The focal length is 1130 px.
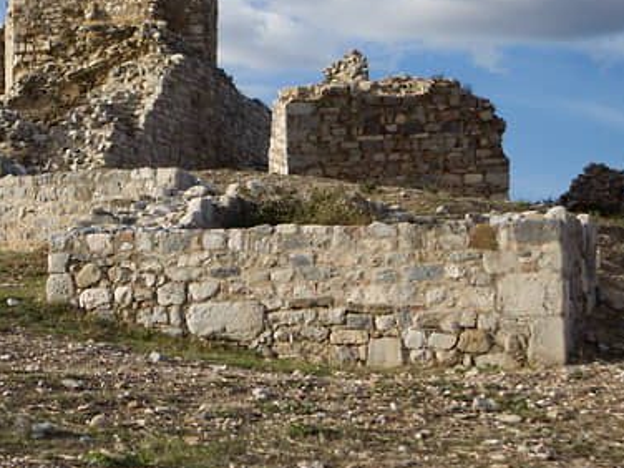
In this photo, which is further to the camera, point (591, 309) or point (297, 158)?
point (297, 158)

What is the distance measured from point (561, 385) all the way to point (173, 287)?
11.2 feet

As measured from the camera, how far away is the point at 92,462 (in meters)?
5.91

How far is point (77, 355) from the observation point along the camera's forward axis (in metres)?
8.75

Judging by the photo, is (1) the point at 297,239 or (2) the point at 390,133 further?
(2) the point at 390,133

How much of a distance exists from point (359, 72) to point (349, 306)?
12165mm

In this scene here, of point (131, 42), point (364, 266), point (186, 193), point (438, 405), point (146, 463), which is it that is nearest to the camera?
point (146, 463)

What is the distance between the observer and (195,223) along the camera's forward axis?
1053 cm

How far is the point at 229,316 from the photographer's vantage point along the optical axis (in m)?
9.65

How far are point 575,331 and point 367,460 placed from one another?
12.0 ft

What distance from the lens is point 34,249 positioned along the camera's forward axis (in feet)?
45.5

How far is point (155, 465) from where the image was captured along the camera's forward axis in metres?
5.97

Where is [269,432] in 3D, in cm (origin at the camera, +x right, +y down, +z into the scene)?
(-26, 118, 680)

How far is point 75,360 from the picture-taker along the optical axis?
8.57 m

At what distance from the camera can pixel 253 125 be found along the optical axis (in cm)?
2685

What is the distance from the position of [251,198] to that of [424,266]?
12.4 feet

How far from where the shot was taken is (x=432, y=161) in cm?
1857

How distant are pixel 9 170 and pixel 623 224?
29.8ft

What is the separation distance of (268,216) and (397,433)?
5444 mm

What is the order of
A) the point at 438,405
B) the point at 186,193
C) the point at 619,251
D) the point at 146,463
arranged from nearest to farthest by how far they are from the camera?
the point at 146,463, the point at 438,405, the point at 186,193, the point at 619,251

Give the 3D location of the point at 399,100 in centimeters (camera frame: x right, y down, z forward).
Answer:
(141, -219, 1855)

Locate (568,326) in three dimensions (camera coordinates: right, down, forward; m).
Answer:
(1.99, 0.71, 9.09)
